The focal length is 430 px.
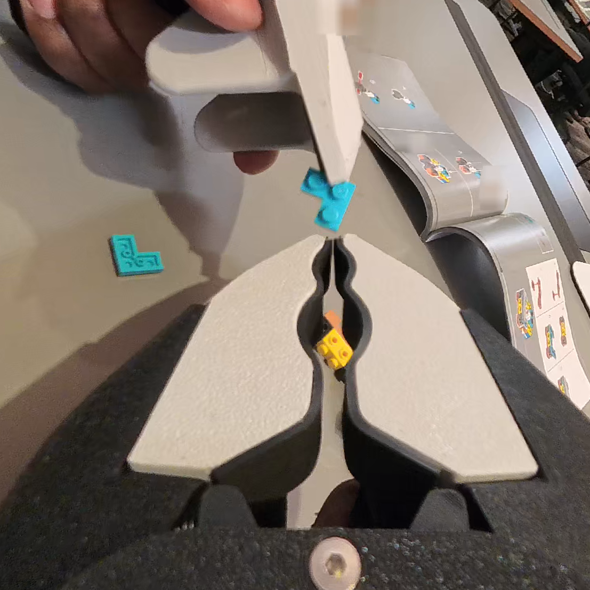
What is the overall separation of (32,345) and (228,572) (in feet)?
0.405

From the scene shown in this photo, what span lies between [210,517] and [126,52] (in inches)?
6.64

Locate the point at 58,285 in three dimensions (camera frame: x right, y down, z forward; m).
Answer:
(-0.082, -0.004, 0.159)

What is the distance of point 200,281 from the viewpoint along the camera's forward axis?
189 millimetres

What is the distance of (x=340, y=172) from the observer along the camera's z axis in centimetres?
12.6

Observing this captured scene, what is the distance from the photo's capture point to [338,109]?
121mm

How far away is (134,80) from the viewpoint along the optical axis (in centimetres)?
17.9

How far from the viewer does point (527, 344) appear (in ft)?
0.901

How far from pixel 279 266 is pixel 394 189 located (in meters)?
0.219

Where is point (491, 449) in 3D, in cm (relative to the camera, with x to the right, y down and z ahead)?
(3.1, 2.4, 6.7)

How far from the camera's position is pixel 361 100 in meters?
0.319

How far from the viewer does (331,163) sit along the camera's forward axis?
0.410 ft

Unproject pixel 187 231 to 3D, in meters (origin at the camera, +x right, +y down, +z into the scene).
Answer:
(-0.047, -0.030, 0.196)

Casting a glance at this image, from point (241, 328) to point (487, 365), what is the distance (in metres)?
0.050

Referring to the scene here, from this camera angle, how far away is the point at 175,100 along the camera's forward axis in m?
0.224

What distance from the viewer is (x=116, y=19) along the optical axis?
15.1 centimetres
